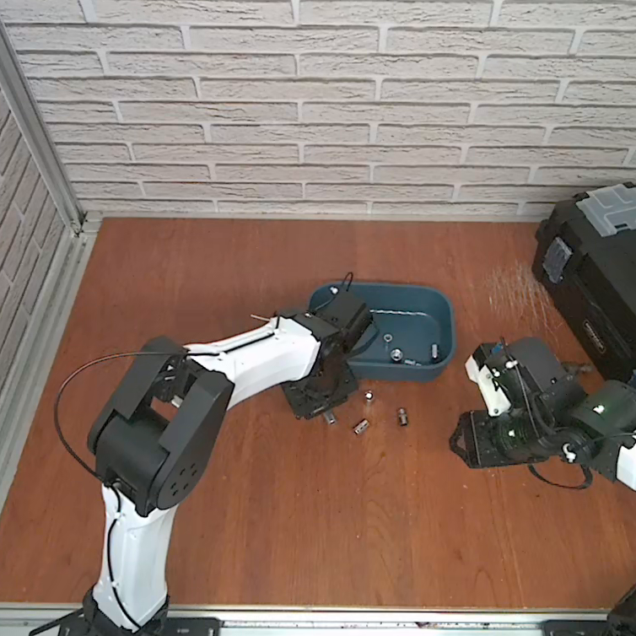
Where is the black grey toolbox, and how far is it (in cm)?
(622, 265), 94.5 cm
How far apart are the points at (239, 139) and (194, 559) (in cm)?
70.4
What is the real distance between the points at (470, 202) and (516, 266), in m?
0.168
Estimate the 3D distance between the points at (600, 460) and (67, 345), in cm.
85.2
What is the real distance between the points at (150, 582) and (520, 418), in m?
0.430
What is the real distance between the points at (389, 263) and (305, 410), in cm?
40.4
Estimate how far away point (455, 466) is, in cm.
91.8
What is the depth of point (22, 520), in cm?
85.8
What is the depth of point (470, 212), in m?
1.262
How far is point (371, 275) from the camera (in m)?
1.149
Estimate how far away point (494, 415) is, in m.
0.730
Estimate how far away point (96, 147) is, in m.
1.139
